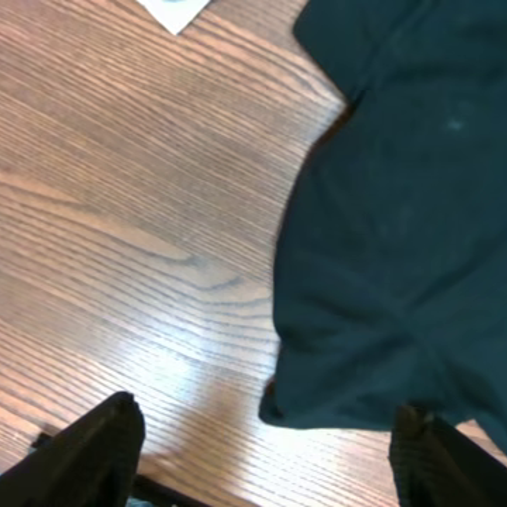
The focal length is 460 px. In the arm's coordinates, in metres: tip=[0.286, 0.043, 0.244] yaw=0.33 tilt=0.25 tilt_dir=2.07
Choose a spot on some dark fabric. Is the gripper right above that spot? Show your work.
Dark fabric: pixel (496, 251)
Where the gripper would land: (282, 228)
Offset right in the image ≈ 0.158 m
Offset up in the image ≈ -0.014 m
Image right, in the arm's axes = (cos(yaw), sin(yaw)) = (cos(0.33), sin(0.33)) = (0.946, 0.324)
Image up, in the arm's axes = (-sin(yaw), cos(yaw)) = (-0.324, 0.946)
Move = offset right × image right + offset up × image up = 0.158 × (0.946, 0.324) + (-0.014) × (-0.324, 0.946) = (0.154, 0.038) m
Goal = tip + move = (0.286, 0.043) + (0.154, 0.038) = (0.440, 0.081) m
Distance to move = √(0.154² + 0.038²) = 0.159 m
Lined up (within 0.02 m)? 0.159 ≥ 0.02, so no
